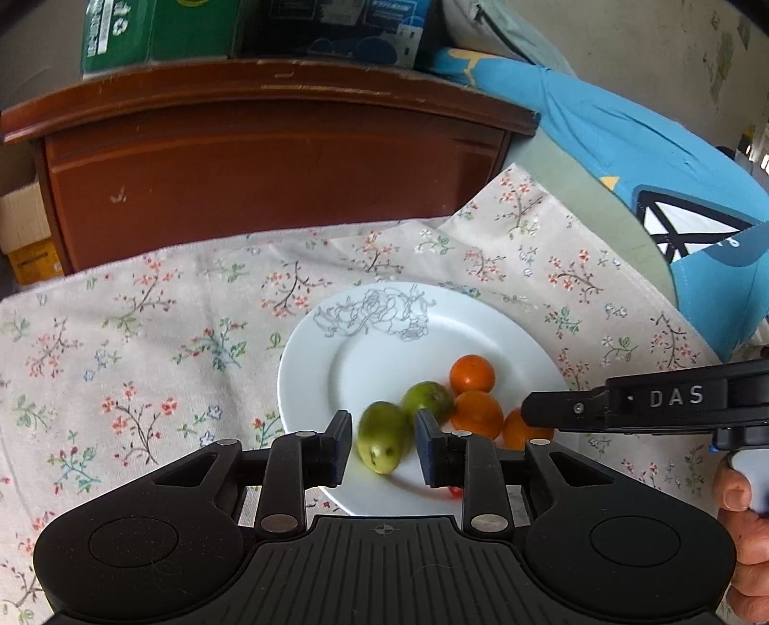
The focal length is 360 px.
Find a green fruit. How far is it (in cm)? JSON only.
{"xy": [431, 395], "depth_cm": 19.0}
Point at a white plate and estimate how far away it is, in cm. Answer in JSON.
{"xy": [378, 339], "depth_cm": 25.2}
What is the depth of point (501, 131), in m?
0.322
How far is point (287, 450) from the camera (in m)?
0.093
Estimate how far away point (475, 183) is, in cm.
36.3
